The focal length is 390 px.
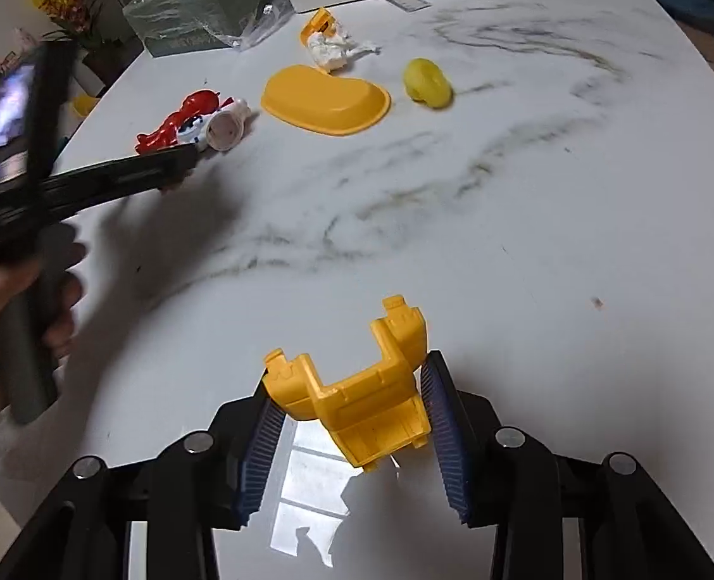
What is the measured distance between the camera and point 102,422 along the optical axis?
0.197 metres

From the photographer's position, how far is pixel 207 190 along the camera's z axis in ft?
0.850

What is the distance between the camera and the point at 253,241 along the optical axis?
224 mm

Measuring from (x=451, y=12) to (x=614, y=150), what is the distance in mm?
224

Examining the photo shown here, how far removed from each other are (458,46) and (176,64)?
0.368 metres

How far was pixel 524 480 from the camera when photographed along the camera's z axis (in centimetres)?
6.3

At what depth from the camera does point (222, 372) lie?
0.190 metres

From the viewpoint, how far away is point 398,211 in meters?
0.205

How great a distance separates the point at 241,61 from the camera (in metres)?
0.350

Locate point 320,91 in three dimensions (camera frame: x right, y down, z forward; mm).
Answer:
(-26, -142, 253)

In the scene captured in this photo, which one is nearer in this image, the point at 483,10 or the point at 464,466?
the point at 464,466

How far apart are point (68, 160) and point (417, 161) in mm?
464

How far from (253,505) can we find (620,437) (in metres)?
0.142

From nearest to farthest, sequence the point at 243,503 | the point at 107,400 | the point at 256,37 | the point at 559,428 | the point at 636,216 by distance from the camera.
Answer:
the point at 243,503
the point at 559,428
the point at 636,216
the point at 107,400
the point at 256,37

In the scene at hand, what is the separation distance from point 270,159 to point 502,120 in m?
0.158

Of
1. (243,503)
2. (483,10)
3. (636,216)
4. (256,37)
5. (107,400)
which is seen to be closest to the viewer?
(243,503)

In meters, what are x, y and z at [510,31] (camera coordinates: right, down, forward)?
(0.132, -0.219, 0.260)

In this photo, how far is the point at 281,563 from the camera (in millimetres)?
139

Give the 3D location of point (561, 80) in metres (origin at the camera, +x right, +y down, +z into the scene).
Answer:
(0.147, -0.147, 0.219)

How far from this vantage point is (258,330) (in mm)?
196

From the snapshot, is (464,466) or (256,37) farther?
(256,37)

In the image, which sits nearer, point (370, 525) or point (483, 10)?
point (370, 525)

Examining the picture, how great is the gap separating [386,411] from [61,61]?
222mm
